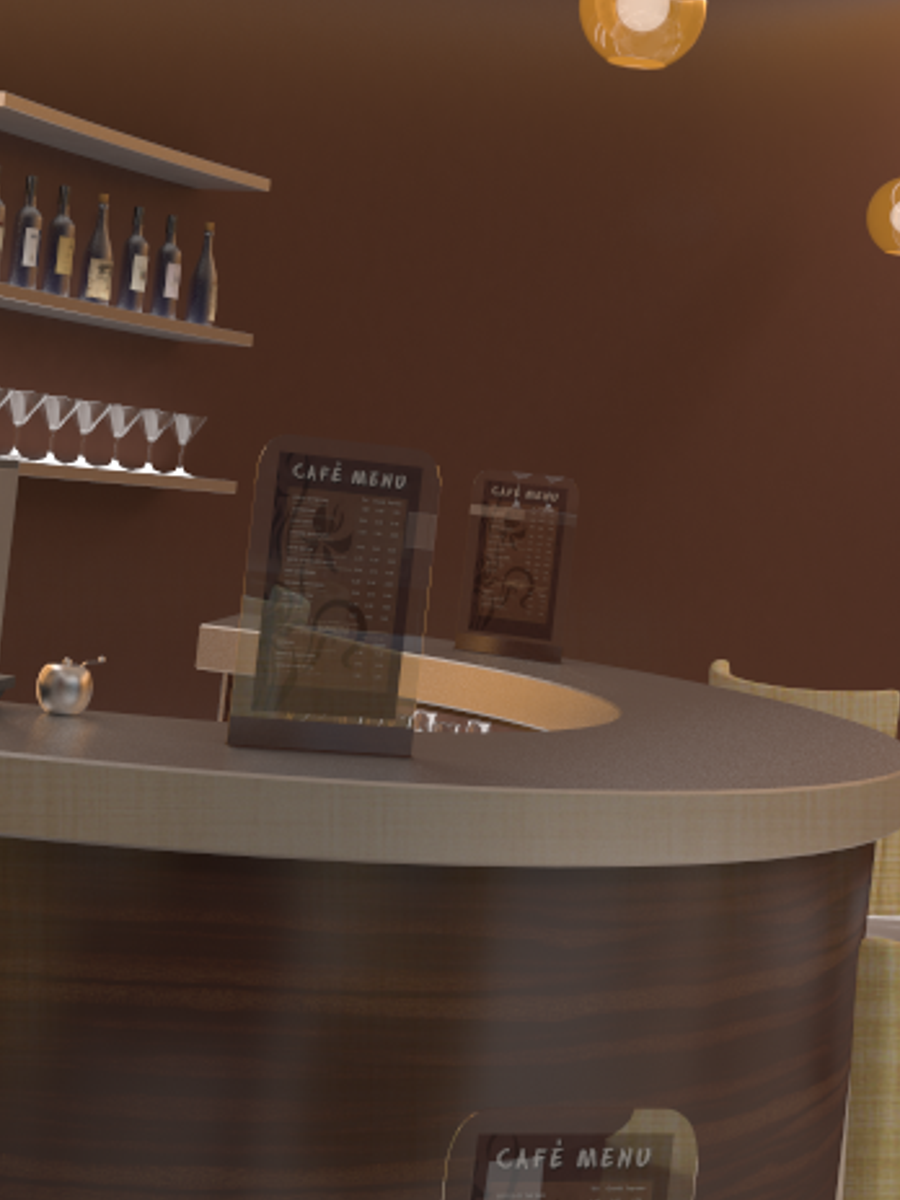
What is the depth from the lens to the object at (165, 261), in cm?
637.8
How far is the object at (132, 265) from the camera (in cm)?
623.7
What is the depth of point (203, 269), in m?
6.490
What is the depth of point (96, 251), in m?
6.055
